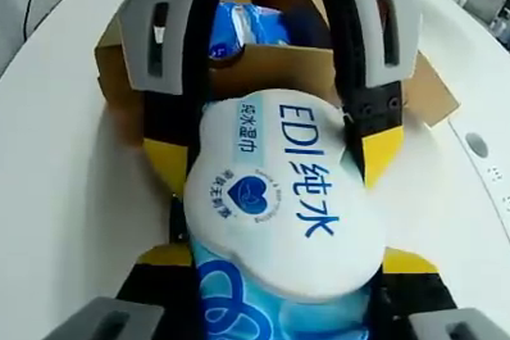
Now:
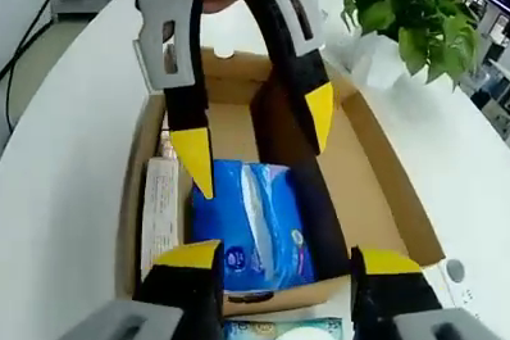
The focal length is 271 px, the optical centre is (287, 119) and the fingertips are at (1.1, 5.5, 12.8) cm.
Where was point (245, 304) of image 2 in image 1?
[217, 70]
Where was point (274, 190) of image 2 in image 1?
[265, 21]
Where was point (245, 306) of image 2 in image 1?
[217, 71]
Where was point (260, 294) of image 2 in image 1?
[232, 57]
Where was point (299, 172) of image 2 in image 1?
[292, 14]
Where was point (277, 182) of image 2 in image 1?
[269, 19]
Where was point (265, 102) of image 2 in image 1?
out of view
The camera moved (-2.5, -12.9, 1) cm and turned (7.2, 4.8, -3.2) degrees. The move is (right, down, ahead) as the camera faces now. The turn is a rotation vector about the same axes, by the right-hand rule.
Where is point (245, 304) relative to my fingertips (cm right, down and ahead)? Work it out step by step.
Same point in image 1: (217, 70)
Lens distortion: too large to triangulate
Estimated depth ≈ 14.3 cm
Right of the camera ≈ -2.7 cm
Down from the camera ≈ 11.9 cm
Offset = (right, down, depth) - fingertips = (-2.7, 11.9, 14.3) - (1.1, 5.5, 12.8) = (-3.8, 6.4, 1.5) cm
Between the fingers? no
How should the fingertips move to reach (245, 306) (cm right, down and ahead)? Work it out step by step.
Same point in image 1: (217, 71)
Lens distortion: too large to triangulate
Estimated depth ≈ 14.6 cm
Right of the camera ≈ -2.8 cm
Down from the camera ≈ 12.3 cm
Offset = (right, down, depth) - fingertips = (-2.8, 12.3, 14.6) - (1.1, 5.5, 12.8) = (-3.9, 6.8, 1.8) cm
Between the fingers? no
